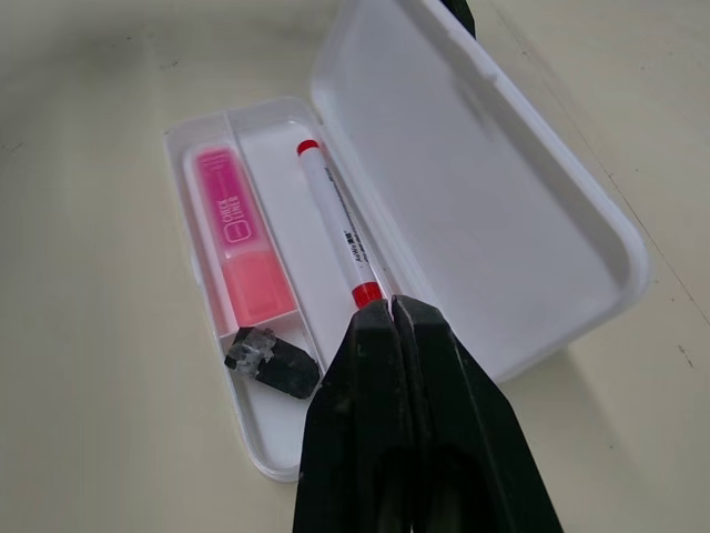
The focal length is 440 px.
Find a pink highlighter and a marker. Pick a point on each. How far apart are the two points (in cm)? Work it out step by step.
Pink highlighter: pixel (255, 294), depth ≈ 19.4 cm
Marker: pixel (344, 235), depth ≈ 21.4 cm
Difference in the image plane ≈ 4.8 cm
Depth difference = 21.4 − 19.4 = 2.0 cm
Total distance = √(difference in the image plane² + depth difference²) = √(4.8² + 2.0²) = 5.2 cm
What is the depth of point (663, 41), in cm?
34.5
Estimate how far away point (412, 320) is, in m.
0.080
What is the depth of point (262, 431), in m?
0.178
